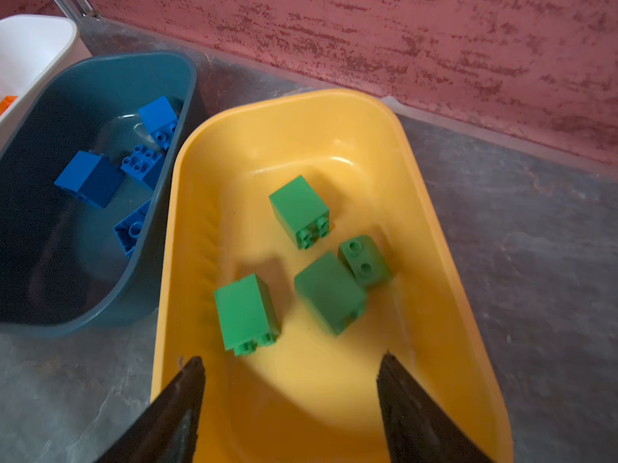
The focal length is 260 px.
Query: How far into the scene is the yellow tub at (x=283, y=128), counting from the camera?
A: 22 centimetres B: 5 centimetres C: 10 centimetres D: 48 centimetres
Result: A
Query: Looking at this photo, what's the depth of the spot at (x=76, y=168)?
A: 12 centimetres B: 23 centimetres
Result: B
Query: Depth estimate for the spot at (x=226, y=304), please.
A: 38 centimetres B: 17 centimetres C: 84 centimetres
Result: B
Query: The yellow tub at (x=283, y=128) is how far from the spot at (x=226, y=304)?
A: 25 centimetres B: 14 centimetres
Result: B
